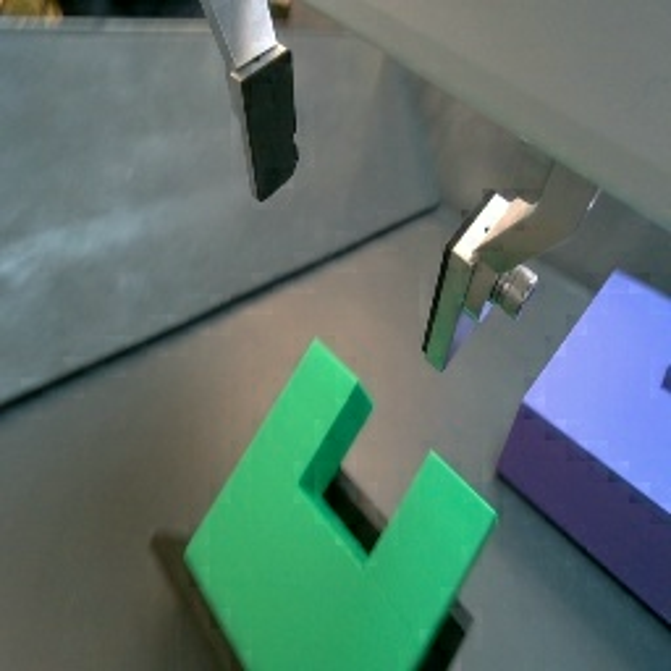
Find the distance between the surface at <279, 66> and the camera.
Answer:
14.2 cm, roughly.
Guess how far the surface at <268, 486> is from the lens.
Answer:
It's about 18.7 cm away.
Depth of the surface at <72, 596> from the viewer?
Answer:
Roughly 20.3 cm from the viewpoint.
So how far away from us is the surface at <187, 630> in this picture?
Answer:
Close to 20.0 cm.
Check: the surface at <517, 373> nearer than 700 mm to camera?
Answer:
Yes
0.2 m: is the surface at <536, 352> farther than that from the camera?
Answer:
Yes
